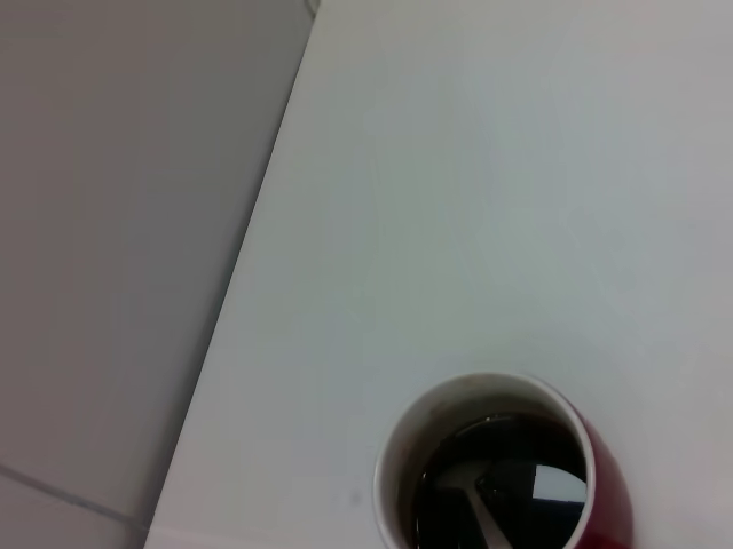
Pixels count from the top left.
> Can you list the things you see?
A cup, dark liquid, a white surface, grey flooring
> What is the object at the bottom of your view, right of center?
A red and white cup
> As seen in the photo, which lies farther from the camera: the point at (157, 461) or the point at (385, 105)?
the point at (385, 105)
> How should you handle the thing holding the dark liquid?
Keep it upright and move it slowly
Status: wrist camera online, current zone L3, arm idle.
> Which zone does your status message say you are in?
The status message says I am in zone L3.
> How far does the cup @ (613, 503) lie from the point of view of this shot?
29.9 cm
> Where along the depth axis is the point at (207, 191), counting from the camera?
45.6 cm
> Report the depth value at the point at (241, 360).
42.7 cm
